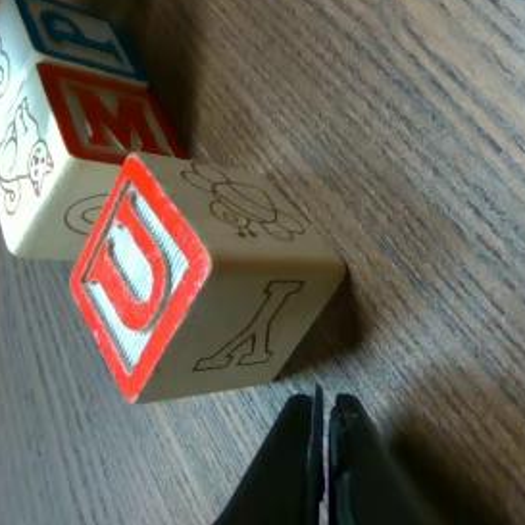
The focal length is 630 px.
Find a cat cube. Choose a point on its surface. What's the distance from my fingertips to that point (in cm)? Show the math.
Where the fingertips would meet: at (323, 423), depth ≈ 9.5 cm
Cat cube: at (208, 270), depth ≈ 8.7 cm
Forward = object depth − fingertip depth = 8.7 − 9.5 = -0.8 cm
Right of the fingertips ≈ -1.6 cm
Down from the fingertips ≈ -2.4 cm
Total distance = √(forward² + right² + down²) = √((-0.8)² + (-1.6)² + (-2.4)²) = 3.0 cm
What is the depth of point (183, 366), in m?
0.097
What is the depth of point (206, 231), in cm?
9.2
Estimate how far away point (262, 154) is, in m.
0.126
